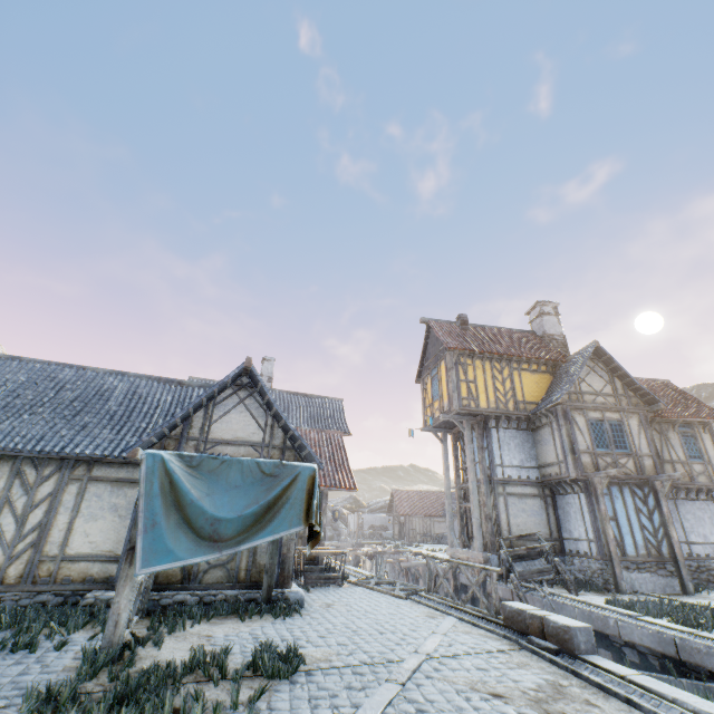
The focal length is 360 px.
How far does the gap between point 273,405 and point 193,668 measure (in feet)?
20.5

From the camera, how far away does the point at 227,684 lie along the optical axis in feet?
16.0

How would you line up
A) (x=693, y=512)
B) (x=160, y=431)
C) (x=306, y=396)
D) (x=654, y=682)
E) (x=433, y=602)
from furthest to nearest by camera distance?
(x=306, y=396), (x=693, y=512), (x=433, y=602), (x=160, y=431), (x=654, y=682)

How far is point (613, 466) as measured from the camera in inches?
584

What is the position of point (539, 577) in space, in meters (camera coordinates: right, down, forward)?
(6.27, 7.57, 12.27)

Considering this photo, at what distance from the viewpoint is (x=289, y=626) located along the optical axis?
7.55 meters

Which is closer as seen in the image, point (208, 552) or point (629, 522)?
point (208, 552)

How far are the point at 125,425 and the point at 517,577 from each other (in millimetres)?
13611

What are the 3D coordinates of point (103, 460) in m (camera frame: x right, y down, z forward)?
(-6.65, 2.71, 9.36)

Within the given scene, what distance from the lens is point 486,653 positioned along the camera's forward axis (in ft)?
21.0

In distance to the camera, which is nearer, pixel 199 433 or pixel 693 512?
pixel 199 433

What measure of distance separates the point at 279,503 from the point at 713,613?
1117 centimetres

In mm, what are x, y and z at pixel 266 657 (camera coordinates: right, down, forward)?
(-1334, 4412, 5238)

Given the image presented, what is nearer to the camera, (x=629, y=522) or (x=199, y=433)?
(x=199, y=433)

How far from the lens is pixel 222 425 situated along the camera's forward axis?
10.6 m

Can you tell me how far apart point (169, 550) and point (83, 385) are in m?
7.94

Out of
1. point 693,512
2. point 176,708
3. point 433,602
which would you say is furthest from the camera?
point 693,512

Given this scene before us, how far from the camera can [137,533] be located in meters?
5.79

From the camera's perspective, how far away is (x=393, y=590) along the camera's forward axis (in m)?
11.5

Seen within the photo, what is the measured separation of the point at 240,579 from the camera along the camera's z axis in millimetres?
9094

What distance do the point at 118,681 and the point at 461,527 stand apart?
53.0 feet

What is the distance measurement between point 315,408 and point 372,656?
1805 centimetres

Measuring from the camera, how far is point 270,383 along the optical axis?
2444 centimetres
